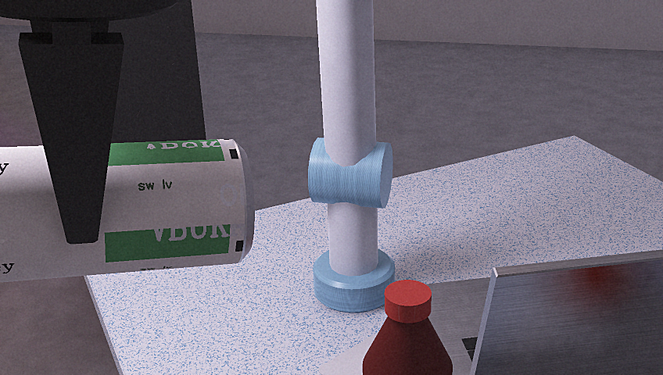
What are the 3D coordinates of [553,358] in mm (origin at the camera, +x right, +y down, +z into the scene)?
(151, 117, 575)

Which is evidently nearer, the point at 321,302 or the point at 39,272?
the point at 39,272

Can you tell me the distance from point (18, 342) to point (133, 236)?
1679 millimetres

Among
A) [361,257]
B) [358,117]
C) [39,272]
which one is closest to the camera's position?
[39,272]

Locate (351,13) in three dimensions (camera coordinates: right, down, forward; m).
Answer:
(0.017, -0.148, 0.717)

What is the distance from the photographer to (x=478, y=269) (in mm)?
914

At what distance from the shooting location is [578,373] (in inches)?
23.36

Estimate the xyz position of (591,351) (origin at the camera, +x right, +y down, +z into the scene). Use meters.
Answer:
(0.178, 0.112, 0.576)

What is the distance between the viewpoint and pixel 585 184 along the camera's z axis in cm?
108.6

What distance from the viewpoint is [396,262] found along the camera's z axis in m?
0.931

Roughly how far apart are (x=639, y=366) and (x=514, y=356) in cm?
10.2

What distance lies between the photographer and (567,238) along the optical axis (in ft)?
3.167

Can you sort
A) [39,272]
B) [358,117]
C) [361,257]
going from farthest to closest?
[361,257]
[358,117]
[39,272]

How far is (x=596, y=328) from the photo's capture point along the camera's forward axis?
0.557m

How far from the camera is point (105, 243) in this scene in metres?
0.321

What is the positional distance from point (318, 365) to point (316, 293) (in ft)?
0.345

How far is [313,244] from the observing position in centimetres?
97.2

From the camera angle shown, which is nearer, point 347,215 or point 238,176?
point 238,176

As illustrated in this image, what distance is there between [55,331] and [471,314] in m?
1.320

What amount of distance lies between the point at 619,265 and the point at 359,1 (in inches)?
12.80

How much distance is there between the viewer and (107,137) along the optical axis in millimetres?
294

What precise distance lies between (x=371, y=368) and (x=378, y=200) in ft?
0.867
